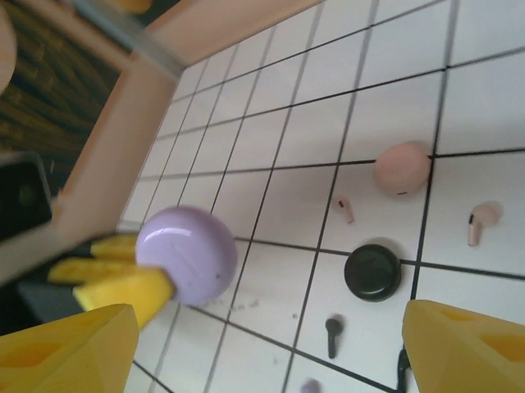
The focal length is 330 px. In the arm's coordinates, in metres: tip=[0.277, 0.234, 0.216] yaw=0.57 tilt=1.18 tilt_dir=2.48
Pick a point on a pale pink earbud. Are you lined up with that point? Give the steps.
Pale pink earbud: at (484, 214)
Where the gripper would land if lowered vertically: (456, 374)
Gap right in the image ≈ 0.055 m
Gap up in the image ≈ 0.103 m
Image right, in the arm's axes = (cos(yaw), sin(yaw)) = (cos(0.57), sin(0.57)) = (0.842, 0.540)
Image up, in the arm's axes = (-sin(yaw), cos(yaw)) = (-0.540, 0.842)
Move = gap right · image right + gap up · image up = 0.055 · (0.842, 0.540) + 0.103 · (-0.540, 0.842) = (-0.009, 0.116) m
Target = tip + move = (0.277, 0.234) + (-0.009, 0.116) = (0.268, 0.350) m
Length of the move = √((-0.009)² + 0.116²) = 0.116 m
Lined up (within 0.02 m)? 0.116 ≥ 0.02, so no
